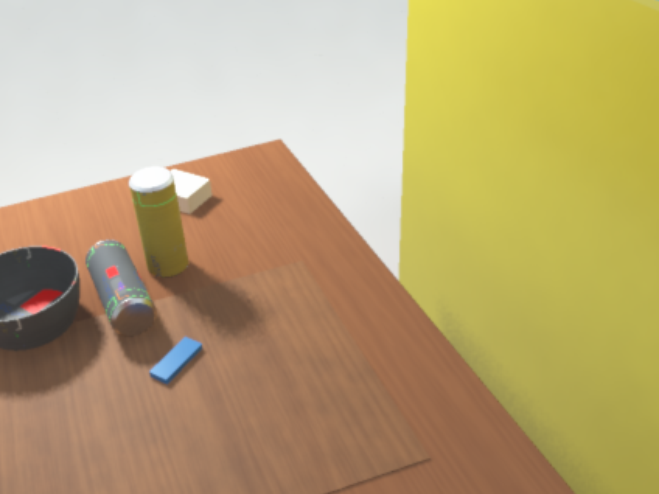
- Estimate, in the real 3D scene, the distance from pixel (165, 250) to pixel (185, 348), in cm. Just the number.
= 14.4
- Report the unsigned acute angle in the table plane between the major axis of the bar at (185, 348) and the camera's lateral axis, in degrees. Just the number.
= 60
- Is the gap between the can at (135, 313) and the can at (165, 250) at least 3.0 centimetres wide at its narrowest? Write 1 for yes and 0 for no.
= 0
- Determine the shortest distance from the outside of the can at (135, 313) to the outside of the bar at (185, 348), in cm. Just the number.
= 4.3
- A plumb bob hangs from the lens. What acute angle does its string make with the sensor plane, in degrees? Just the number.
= 36
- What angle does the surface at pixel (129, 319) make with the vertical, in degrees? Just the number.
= 0
